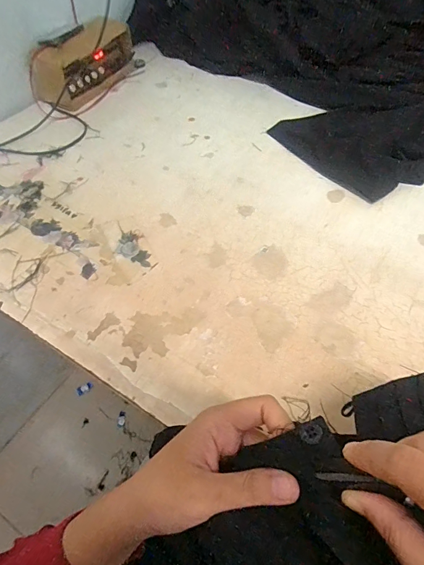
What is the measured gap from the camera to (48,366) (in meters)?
0.989

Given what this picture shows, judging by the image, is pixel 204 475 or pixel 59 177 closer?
pixel 204 475

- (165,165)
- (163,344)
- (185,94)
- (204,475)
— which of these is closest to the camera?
(204,475)

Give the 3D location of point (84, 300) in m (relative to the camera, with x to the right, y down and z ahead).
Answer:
(-0.145, 0.020, 0.406)

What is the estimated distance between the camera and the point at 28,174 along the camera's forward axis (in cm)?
52.7

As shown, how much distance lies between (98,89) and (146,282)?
0.424 metres

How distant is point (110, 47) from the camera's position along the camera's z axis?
0.651 meters

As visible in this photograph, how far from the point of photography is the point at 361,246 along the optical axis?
452mm

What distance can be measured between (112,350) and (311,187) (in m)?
0.351

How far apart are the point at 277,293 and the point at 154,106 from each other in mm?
426

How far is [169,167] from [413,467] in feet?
1.604

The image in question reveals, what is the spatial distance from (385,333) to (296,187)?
240 millimetres

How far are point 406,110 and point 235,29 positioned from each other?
351mm

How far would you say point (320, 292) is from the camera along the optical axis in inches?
16.15

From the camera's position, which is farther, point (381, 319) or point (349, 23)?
point (349, 23)

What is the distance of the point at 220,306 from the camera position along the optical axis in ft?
1.312

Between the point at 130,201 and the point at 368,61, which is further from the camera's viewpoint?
the point at 368,61

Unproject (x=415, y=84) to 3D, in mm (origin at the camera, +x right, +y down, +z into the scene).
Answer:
(336, -326, 589)

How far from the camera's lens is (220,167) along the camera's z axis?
543mm

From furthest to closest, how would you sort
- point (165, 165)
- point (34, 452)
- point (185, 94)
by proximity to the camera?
1. point (34, 452)
2. point (185, 94)
3. point (165, 165)

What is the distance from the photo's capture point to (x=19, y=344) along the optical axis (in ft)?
2.820

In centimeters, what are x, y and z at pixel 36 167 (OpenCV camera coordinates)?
(-26.3, -17.1, 53.3)

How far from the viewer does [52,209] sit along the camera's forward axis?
0.485 metres
